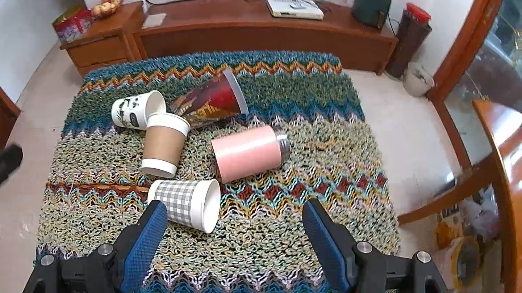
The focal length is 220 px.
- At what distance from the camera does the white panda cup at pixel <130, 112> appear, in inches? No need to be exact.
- 14 in
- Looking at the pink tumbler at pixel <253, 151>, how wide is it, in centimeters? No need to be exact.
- 6 cm
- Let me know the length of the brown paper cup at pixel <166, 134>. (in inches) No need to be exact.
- 4 in
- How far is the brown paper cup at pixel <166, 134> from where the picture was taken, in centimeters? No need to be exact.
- 31 cm
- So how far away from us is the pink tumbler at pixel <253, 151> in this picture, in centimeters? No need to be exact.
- 30 cm
